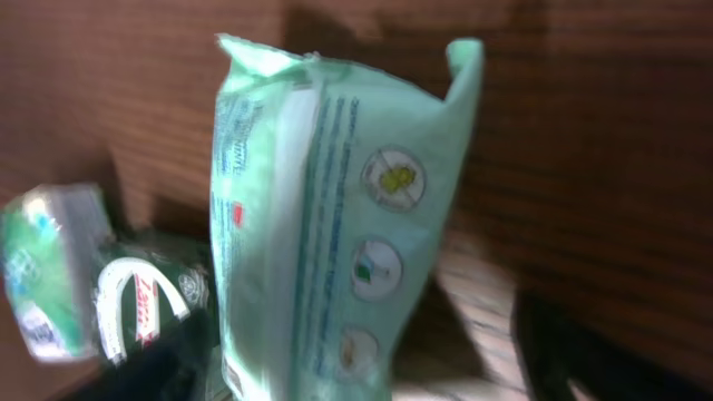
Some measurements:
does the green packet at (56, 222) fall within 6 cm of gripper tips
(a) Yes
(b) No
b
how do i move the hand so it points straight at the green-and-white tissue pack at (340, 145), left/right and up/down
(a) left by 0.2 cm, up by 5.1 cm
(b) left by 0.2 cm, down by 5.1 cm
a
